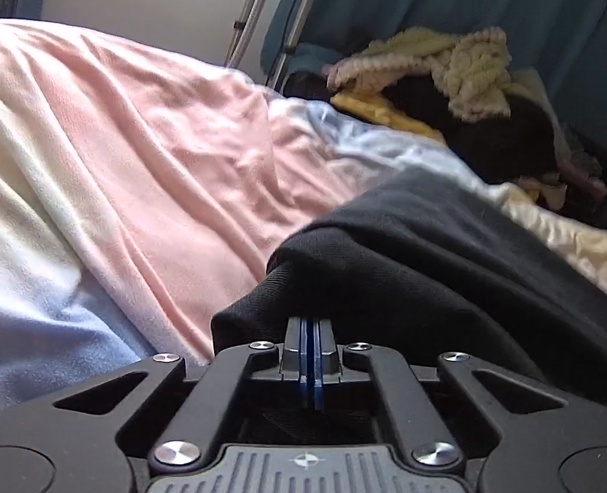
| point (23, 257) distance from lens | 8.0in |
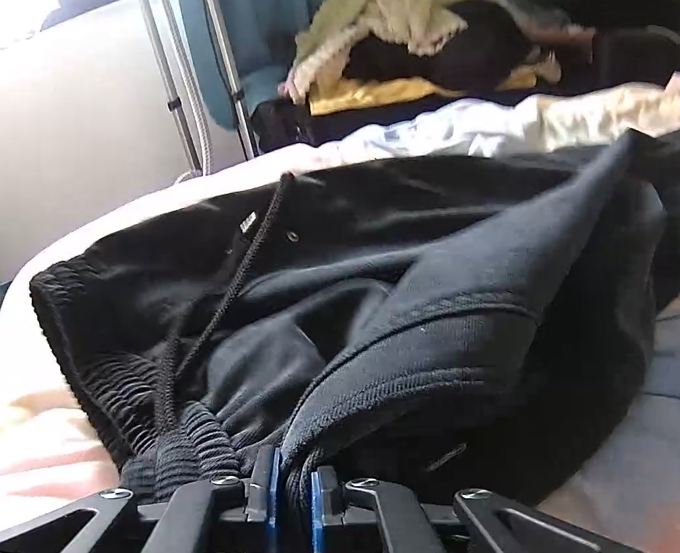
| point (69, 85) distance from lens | 53.6in |
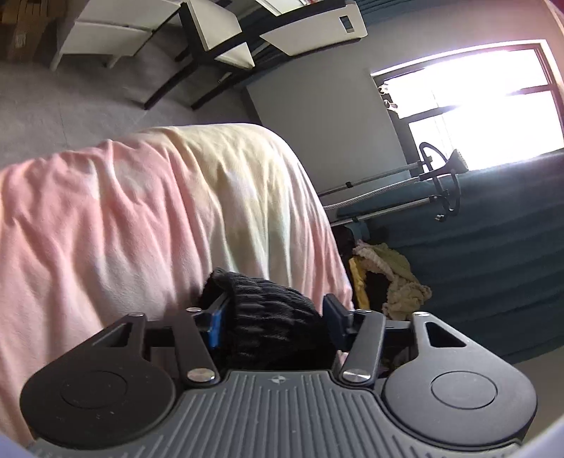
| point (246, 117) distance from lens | 63.7in |
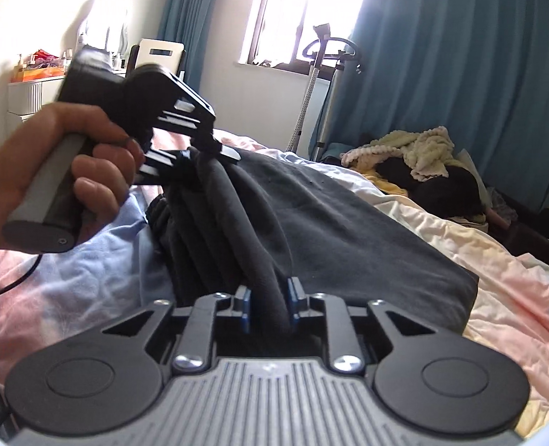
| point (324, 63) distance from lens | 45.9in |
